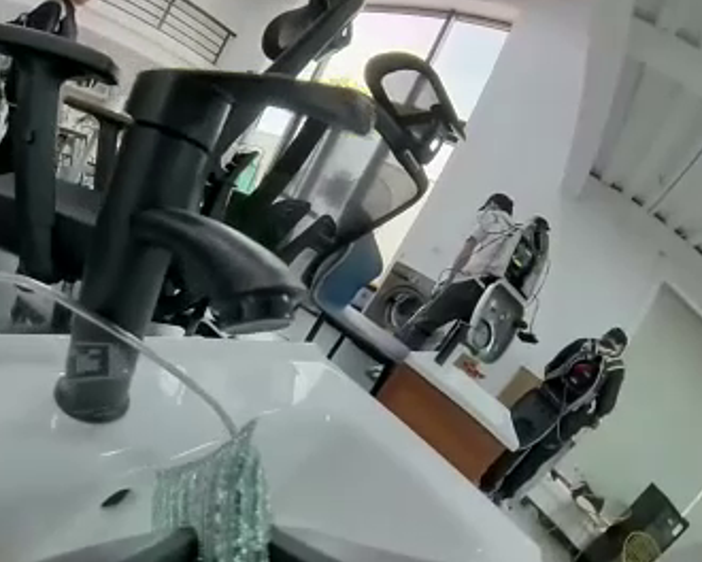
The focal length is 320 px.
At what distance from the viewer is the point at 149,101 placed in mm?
111

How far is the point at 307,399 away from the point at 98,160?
87.1 centimetres

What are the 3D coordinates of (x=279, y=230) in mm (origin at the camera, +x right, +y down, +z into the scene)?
(-194, -146, 925)

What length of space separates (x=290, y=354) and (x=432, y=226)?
11.195 feet

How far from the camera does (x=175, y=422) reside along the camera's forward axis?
0.167 meters

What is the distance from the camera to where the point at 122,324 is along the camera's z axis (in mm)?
126

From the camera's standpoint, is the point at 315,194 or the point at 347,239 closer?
the point at 315,194

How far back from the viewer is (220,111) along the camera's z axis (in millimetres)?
129

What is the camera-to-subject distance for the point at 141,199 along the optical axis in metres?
0.117

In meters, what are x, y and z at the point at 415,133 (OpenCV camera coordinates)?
(0.181, -0.383, 0.890)

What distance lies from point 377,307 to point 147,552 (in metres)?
3.260

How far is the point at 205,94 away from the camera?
12.0 cm

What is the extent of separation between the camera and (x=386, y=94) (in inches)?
33.24

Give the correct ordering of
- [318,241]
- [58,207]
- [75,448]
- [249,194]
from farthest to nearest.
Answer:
1. [318,241]
2. [249,194]
3. [58,207]
4. [75,448]

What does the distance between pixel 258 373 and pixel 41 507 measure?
0.224 meters

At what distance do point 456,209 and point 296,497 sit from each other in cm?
360.8

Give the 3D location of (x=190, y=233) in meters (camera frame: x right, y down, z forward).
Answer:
(-0.050, -0.018, 0.098)

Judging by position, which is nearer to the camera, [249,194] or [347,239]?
[249,194]

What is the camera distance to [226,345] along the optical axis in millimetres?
295

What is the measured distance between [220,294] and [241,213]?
78.6cm

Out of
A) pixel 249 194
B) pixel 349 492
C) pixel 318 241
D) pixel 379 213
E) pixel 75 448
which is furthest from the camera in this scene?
pixel 379 213

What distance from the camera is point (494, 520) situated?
1.006ft
